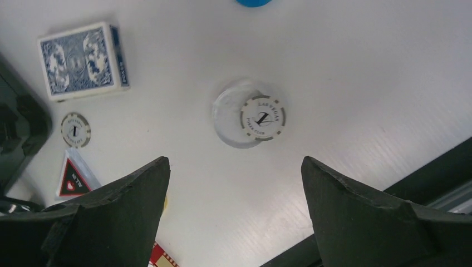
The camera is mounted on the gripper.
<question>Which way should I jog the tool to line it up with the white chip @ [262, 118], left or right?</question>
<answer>Right</answer>
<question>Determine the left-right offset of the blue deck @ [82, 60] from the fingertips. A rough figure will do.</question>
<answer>Left by 15cm</answer>
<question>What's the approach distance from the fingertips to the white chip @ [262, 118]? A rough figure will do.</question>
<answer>6cm</answer>
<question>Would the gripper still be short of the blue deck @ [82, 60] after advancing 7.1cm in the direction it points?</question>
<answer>Yes</answer>
